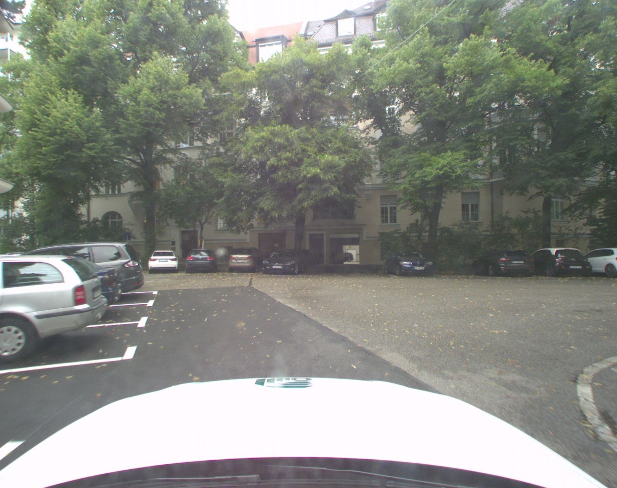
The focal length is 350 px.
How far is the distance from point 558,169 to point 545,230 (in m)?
4.66

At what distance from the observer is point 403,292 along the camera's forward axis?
432 inches

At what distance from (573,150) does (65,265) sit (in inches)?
858

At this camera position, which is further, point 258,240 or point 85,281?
point 258,240

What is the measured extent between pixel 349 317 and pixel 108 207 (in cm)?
3232

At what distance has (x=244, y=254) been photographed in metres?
20.3

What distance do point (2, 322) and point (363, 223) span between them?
26.3 metres

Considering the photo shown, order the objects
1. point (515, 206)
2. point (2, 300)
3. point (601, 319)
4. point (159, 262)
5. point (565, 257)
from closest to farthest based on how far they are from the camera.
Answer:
1. point (2, 300)
2. point (601, 319)
3. point (565, 257)
4. point (159, 262)
5. point (515, 206)

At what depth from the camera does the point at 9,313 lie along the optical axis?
461 centimetres

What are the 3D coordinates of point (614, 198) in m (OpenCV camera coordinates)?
(16.02, -2.34, 19.89)

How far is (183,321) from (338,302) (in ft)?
13.0

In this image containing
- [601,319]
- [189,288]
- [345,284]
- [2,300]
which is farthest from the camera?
[345,284]

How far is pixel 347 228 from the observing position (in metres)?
29.2

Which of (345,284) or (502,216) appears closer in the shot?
(345,284)

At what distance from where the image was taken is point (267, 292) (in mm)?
10996

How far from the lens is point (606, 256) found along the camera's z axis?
1825cm

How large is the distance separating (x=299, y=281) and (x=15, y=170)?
18.6 metres

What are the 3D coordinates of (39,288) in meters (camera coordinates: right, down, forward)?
(-3.86, 0.62, 4.65)

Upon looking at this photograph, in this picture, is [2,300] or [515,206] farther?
[515,206]

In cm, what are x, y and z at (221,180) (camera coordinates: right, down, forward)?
(-483, -345, 1876)

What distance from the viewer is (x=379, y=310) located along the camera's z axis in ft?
26.5

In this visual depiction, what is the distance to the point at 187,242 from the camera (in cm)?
3175

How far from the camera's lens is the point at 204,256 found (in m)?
20.0
